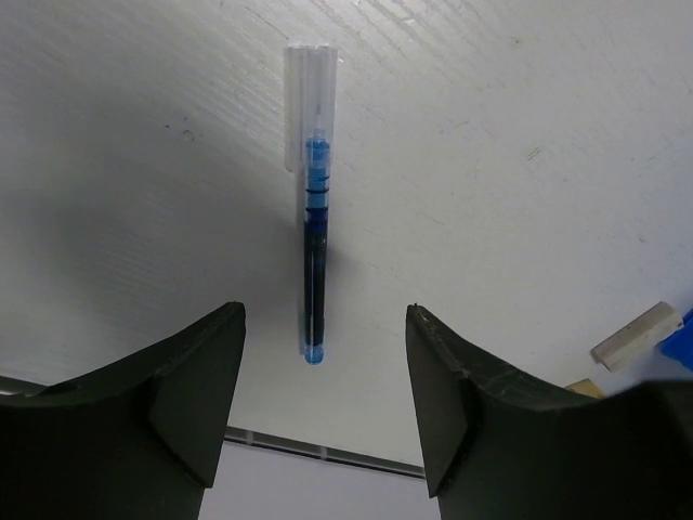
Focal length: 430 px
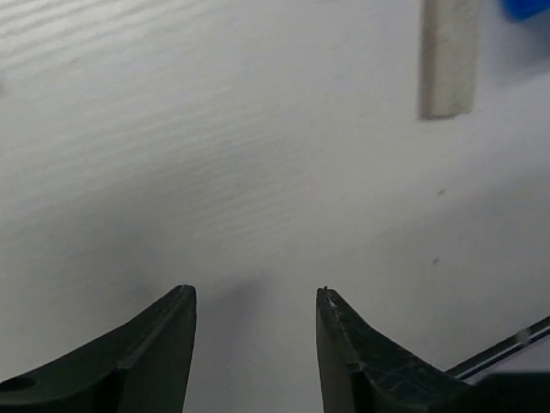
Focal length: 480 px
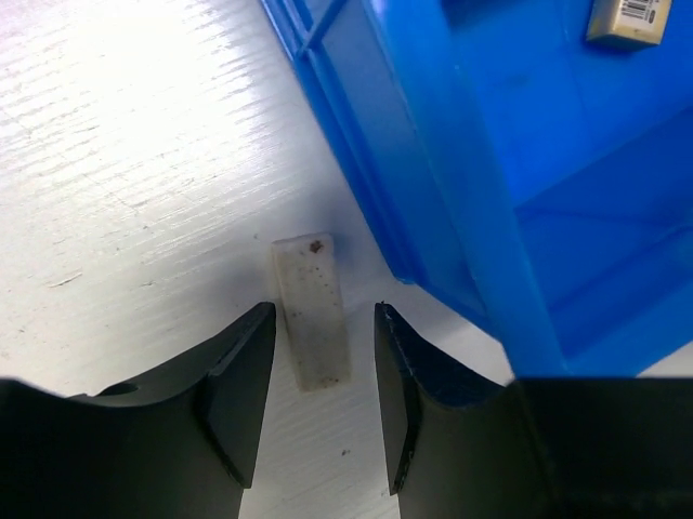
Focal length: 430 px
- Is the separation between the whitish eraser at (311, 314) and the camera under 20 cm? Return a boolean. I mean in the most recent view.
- True
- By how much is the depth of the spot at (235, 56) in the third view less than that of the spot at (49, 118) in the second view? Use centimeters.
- 3.8 cm
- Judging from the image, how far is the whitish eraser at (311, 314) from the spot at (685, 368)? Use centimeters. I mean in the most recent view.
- 19.6 cm
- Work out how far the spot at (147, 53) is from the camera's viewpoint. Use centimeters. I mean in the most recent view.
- 12.6 cm
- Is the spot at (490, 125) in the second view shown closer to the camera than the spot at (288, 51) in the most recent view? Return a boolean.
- False
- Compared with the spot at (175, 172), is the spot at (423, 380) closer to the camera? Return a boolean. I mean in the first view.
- True
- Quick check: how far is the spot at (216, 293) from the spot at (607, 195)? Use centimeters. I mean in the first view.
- 19.4 cm
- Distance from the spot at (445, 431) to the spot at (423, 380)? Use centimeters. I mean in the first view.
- 2.5 cm
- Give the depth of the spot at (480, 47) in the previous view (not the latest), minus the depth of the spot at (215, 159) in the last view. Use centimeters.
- 8.3 cm
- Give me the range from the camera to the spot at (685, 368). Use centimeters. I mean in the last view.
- 20.9 cm
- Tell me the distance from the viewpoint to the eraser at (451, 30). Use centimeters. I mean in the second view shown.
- 20.1 cm
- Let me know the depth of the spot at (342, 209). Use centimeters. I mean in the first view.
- 17.7 cm
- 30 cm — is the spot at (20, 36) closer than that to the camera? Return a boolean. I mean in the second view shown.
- True
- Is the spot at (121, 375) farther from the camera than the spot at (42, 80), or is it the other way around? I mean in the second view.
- The spot at (42, 80)
